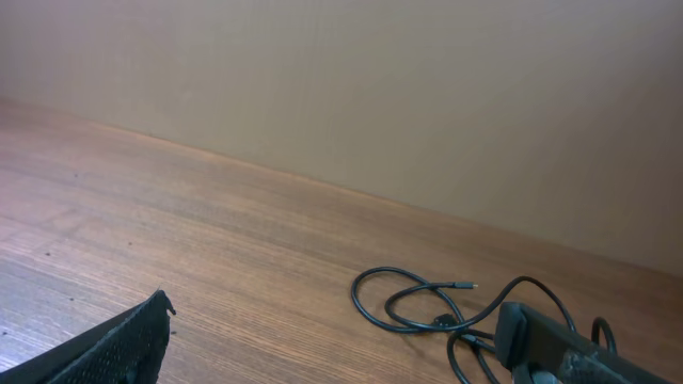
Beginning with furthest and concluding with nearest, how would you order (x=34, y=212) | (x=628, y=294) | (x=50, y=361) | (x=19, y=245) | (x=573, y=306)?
(x=628, y=294) > (x=573, y=306) > (x=34, y=212) > (x=19, y=245) > (x=50, y=361)

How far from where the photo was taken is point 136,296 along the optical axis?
0.328 m

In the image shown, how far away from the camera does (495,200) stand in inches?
23.64

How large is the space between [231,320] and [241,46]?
18.54 inches

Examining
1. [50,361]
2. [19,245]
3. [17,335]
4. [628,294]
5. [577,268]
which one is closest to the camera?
[50,361]

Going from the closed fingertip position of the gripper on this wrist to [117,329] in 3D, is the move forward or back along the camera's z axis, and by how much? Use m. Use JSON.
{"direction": "back", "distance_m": 0.021}

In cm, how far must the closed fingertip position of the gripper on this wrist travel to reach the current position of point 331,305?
28.4

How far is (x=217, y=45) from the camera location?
0.610m

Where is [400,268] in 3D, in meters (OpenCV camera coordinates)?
(0.081, 0.100, 0.448)

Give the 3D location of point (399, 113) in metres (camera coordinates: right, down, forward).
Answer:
(0.104, -0.130, 0.583)

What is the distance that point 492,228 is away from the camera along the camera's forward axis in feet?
1.987

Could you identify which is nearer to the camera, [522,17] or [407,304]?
[407,304]

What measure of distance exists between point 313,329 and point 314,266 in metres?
0.097

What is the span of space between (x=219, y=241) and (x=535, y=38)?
524 millimetres

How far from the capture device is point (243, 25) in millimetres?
587

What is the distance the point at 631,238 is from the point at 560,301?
24.6cm

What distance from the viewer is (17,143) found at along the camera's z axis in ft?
1.853

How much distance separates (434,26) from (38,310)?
1.914 ft

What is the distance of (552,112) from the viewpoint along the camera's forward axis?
530 mm

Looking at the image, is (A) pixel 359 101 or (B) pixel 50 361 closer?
(B) pixel 50 361

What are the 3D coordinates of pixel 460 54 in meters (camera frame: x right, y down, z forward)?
(0.188, -0.209, 0.529)

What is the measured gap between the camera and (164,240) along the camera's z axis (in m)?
0.410

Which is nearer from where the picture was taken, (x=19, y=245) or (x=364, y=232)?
(x=19, y=245)

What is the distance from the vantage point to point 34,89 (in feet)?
2.396

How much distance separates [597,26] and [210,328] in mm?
617

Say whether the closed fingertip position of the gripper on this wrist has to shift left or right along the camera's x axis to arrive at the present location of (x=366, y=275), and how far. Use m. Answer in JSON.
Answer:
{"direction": "right", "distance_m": 0.035}

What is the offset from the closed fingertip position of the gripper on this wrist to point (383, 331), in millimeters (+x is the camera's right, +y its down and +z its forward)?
(46, 106, 251)
